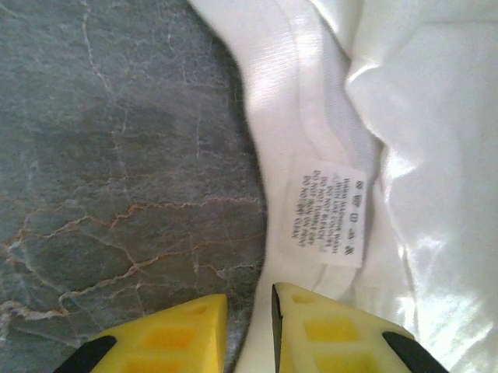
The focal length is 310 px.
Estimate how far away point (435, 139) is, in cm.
10.9
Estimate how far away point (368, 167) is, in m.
0.10
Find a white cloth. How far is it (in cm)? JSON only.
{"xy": [419, 81], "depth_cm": 10.3}
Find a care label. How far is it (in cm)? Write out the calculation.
Pixel: (324, 210)
Edge pixels: (318, 260), (334, 163)
Size in pixels = √((334 - 318)² + (260 - 163)²) = 98 px
Physical size ≈ 2.8 cm
Depth = focal length × physical size / size in pixels = 310 × 2.8 / 98 = 8.9 cm
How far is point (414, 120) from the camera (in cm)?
10.3
